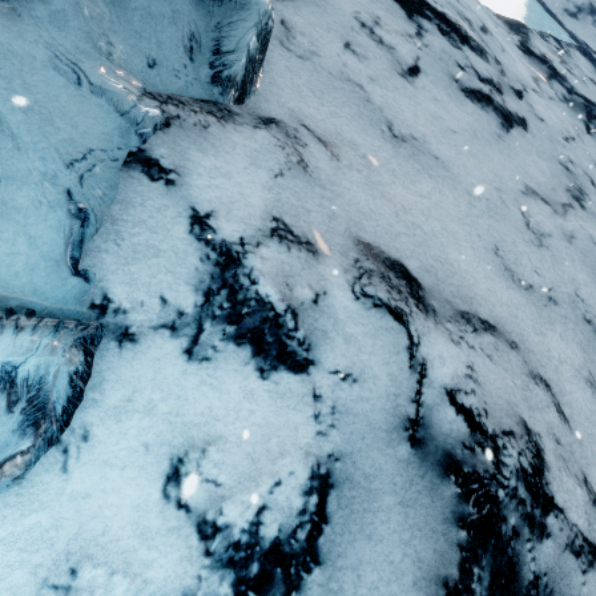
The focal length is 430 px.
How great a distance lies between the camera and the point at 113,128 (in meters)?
3.43

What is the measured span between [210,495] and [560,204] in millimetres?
8992

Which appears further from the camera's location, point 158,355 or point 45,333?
point 158,355

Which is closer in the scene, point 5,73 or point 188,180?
point 5,73

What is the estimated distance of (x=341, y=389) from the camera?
11.2 feet

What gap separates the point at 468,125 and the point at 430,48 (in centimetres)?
211

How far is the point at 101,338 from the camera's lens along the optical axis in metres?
2.82

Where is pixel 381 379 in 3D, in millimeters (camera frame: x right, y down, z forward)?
(723, 691, 3651)

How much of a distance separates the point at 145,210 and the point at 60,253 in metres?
0.69

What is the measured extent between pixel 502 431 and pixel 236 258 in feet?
9.69

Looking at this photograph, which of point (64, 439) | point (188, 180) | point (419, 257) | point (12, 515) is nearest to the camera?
point (12, 515)

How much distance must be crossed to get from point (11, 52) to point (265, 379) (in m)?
2.81

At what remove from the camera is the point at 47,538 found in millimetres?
2308

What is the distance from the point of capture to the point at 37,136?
9.62 ft

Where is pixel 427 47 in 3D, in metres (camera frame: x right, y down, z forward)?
(2.81, -5.44, 8.70)

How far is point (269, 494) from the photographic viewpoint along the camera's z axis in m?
2.85

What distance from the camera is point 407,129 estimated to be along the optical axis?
660 centimetres

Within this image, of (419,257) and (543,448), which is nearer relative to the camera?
(543,448)

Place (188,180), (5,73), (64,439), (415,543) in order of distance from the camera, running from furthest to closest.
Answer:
(188,180) → (415,543) → (5,73) → (64,439)

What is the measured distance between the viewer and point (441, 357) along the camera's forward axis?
160 inches

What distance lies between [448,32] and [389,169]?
6.24 meters

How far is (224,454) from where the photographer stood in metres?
2.82

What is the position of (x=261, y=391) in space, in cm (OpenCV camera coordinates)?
(-25, 66, 311)
